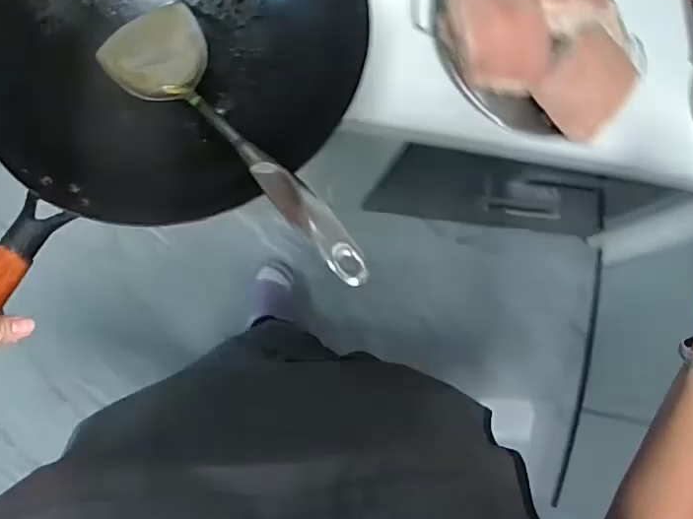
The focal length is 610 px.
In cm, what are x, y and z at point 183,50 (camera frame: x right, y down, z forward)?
(-14.8, -19.5, 52.7)

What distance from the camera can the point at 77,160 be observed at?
0.457 meters

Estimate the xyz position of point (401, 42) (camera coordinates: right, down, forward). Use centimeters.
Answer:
(8.3, -28.2, 78.0)

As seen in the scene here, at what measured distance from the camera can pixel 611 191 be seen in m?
1.500

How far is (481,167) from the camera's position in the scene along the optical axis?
1228 millimetres

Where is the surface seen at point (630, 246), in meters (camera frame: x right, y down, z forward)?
(0.747, 0.008, 1.456)

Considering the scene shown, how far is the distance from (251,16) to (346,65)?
13.8 cm

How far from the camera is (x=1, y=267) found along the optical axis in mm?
373

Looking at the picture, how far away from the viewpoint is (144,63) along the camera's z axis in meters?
0.517

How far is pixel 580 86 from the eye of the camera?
2.129ft

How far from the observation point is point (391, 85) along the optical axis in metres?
0.761

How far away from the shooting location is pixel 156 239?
1399 millimetres

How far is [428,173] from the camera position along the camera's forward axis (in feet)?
4.059
